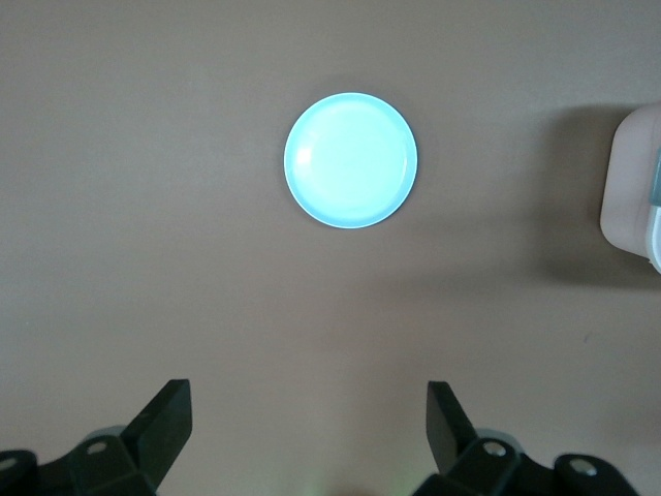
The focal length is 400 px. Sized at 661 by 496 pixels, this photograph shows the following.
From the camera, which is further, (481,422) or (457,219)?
(481,422)

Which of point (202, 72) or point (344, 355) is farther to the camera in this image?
point (344, 355)

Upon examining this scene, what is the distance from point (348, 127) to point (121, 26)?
0.35 meters

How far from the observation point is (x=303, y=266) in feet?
1.99

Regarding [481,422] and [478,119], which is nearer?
[478,119]

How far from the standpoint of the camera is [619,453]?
25.16 inches

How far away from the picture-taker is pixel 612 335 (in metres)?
0.60

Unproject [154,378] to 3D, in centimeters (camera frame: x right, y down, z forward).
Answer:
(-29.3, 20.6, 65.0)

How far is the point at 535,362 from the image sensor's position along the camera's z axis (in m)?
0.62

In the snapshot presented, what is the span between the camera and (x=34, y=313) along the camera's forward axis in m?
0.64

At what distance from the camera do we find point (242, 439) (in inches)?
26.11

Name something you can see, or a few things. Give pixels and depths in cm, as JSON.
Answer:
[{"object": "box", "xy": [630, 190], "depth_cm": 48.8}]

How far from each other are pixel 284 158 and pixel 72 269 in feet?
1.24

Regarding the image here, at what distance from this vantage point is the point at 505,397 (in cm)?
63.0

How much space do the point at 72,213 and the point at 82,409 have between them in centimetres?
33.0

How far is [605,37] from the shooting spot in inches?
21.05

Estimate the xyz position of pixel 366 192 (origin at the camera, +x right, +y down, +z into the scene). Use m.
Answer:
(0.047, -0.086, 0.579)

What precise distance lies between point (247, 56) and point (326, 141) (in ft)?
0.53
